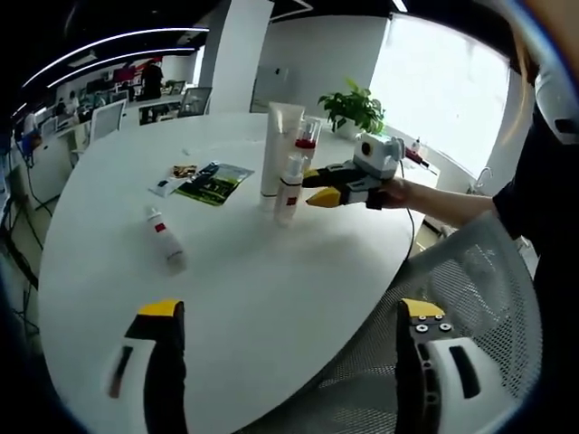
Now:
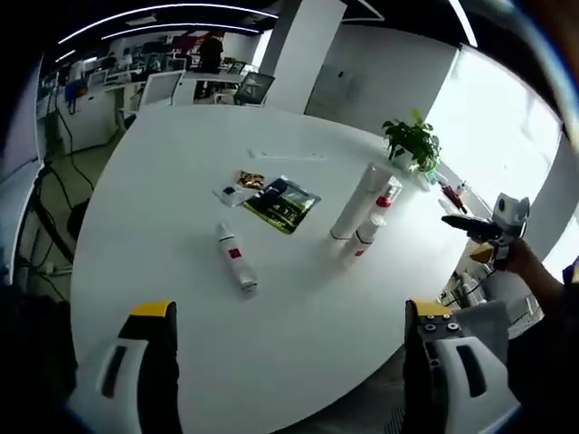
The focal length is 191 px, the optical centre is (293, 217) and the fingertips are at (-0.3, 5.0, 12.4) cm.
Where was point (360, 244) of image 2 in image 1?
[288, 189]
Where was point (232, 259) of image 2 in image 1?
[158, 234]
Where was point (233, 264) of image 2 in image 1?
[159, 237]
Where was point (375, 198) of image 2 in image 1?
[292, 140]
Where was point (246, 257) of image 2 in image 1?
[174, 233]
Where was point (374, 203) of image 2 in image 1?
[293, 145]
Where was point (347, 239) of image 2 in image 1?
[277, 192]
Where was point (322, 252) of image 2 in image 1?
[256, 214]
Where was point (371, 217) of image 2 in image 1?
[289, 156]
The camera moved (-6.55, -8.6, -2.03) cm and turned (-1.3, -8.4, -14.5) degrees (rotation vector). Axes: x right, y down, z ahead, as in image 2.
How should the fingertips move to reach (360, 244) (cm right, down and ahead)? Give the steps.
Same point in image 1: (288, 189)
Lens distortion: small
Corrected for the turn = (288, 189) rotated by (1.3, 8.4, 14.5) degrees = (324, 187)
Shift in y = 187 - 244 = -57 px
Pixels from centre = 187 - 217 = -30 px
Depth = (focal length * move down - pixels from centre * move ahead) / shift = (191 * (-8.6) - (-30) * (-2.03)) / (-57) = (-1642.6 - 60.9) / (-57) = -1703.5 / (-57) = 29.9 cm
Right of the camera ~ 11.0 cm
Down from the camera ~ 4.5 cm
From the fingertips = (right, down, depth) - fingertips = (11.0, 4.5, 29.9) - (-0.3, 5.0, 12.4) = (11.3, -0.5, 17.5) cm
If I closed now, would that point be between the fingertips? no
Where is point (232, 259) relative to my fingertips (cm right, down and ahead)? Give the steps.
Same point in image 1: (158, 234)
Lens distortion: too large to triangulate
Depth by eye ~ 25.7 cm
Right of the camera ~ -8.5 cm
Down from the camera ~ 5.9 cm
From the fingertips = (right, down, depth) - fingertips = (-8.5, 5.9, 25.7) - (-0.3, 5.0, 12.4) = (-8.2, 0.9, 13.3) cm
If I closed now, would that point be between the fingertips? no
